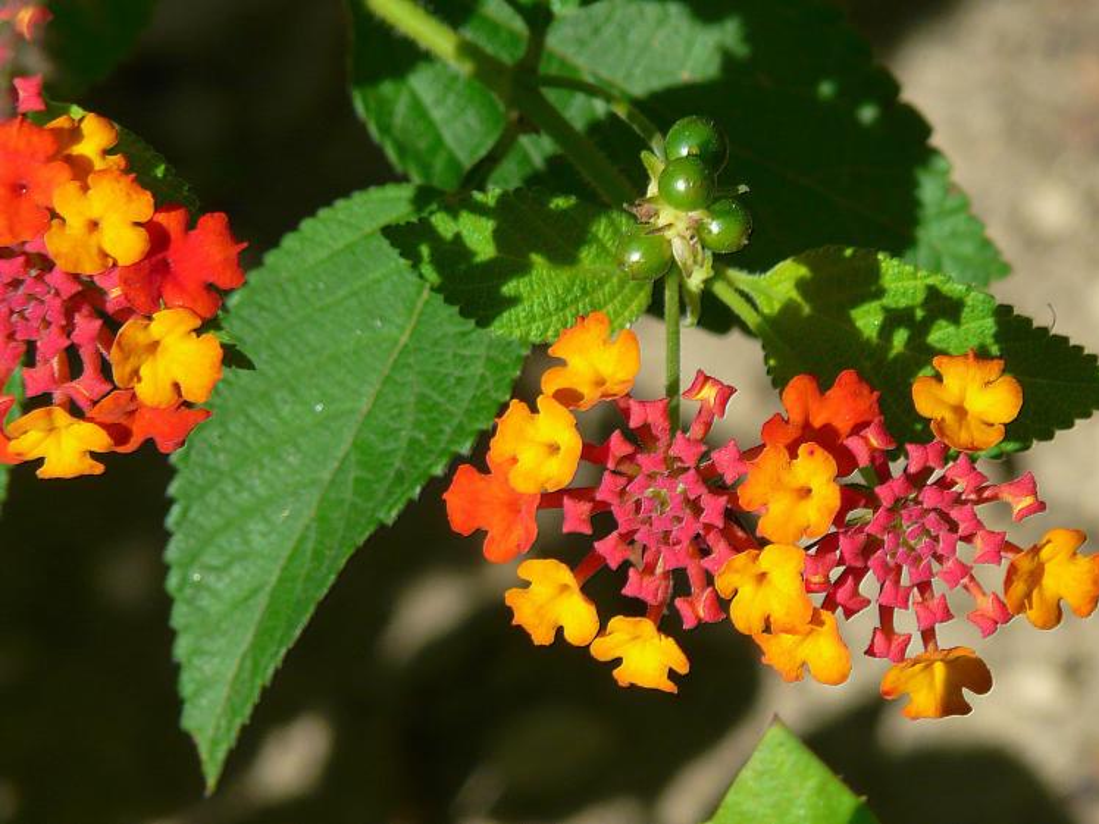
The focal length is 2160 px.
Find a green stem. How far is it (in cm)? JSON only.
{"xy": [673, 344], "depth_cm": 19.1}
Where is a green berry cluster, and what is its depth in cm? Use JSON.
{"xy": [685, 207], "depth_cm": 18.6}
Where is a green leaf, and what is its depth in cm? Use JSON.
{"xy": [312, 445], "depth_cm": 21.5}
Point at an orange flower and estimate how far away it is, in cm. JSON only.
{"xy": [144, 422], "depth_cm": 18.5}
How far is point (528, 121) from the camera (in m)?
0.225
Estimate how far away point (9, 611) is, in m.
0.303
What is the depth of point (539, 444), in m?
0.181
